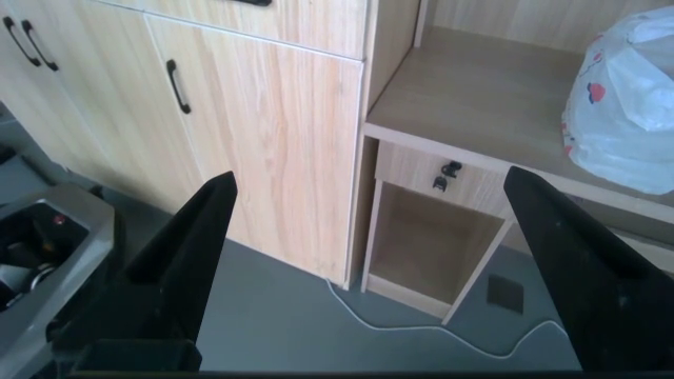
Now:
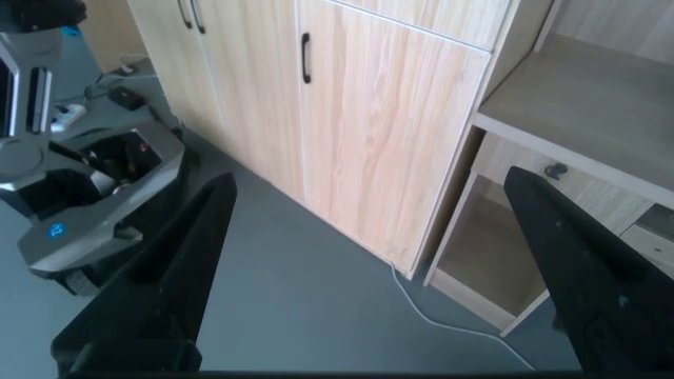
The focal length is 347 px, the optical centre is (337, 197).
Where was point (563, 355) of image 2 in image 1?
[505, 327]
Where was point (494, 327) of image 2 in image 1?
[435, 318]
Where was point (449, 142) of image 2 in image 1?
[346, 155]
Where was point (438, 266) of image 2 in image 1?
[370, 272]
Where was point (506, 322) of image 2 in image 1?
[444, 311]
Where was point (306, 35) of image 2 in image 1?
[171, 62]
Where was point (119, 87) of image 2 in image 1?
out of view
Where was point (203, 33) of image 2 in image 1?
[56, 70]
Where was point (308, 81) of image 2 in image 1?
[187, 111]
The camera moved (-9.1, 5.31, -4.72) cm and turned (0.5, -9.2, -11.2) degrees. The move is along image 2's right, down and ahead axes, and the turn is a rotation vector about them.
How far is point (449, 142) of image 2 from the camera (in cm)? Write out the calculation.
Same point in image 1: (346, 155)
Lens distortion: small
Corrected for the turn = (346, 155) rotated by (-0.5, 9.2, 11.2) degrees = (410, 165)
Parallax in x = 410 − 449 = -39 px
Pixels from centre = 410 − 337 = 73 px
Depth = (focal length × move right − pixels from centre × move ahead) / parallax = (347 × (-9.1) − 73 × (-4.72)) / (-39) = (-3157.7 − (-344.56)) / (-39) = -2813.14 / (-39) = 72.1 cm
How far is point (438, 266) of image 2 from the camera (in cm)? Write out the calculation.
Same point in image 1: (370, 272)
Lens distortion: small
Corrected for the turn = (370, 272) rotated by (-0.5, 9.2, 11.2) degrees = (411, 288)
Parallax in x = 411 − 438 = -27 px
Pixels from centre = 411 − 337 = 74 px
Depth = (focal length × move right − pixels from centre × move ahead) / parallax = (347 × (-9.1) − 74 × (-4.72)) / (-27) = (-3157.7 − (-349.28)) / (-27) = -2808.42 / (-27) = 104.0 cm
